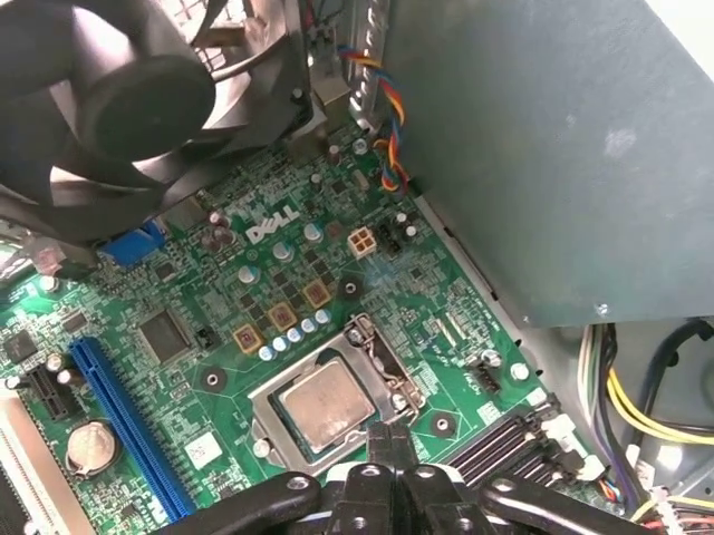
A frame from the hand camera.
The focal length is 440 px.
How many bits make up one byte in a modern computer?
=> One byte is made up of eight bits.
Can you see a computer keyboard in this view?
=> No, there's no keyboard.
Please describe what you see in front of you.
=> I'm looking down into an open computer case with a green motherboard, a bare processor held in a metal frame, and a large black fan. A big grey metal box and bundles of colored wires are also inside the case. My black gripper is at the bottom edge of the view.
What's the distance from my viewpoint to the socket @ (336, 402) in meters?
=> about 0.20 m
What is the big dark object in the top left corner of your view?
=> It's a black cooling fan.
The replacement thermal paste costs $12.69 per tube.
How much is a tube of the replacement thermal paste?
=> A tube of the replacement thermal paste costs $12.69.
